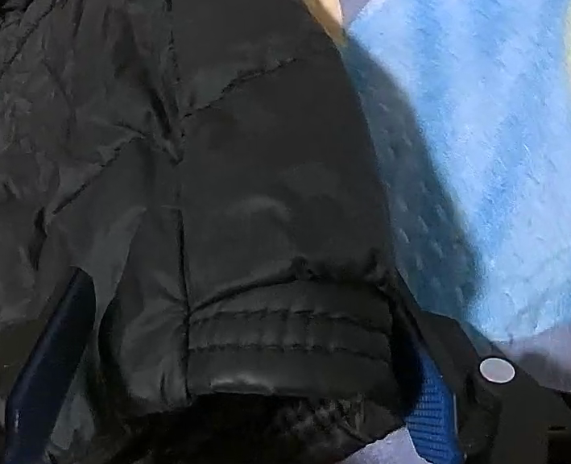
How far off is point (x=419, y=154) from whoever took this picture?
Approx. 12 centimetres.

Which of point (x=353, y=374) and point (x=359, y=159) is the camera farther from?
Point (x=359, y=159).

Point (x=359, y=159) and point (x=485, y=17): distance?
Approx. 7 centimetres.

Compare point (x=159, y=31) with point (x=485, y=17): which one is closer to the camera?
Point (x=485, y=17).

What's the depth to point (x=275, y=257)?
Approx. 9 centimetres.

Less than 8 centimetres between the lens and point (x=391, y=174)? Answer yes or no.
No.

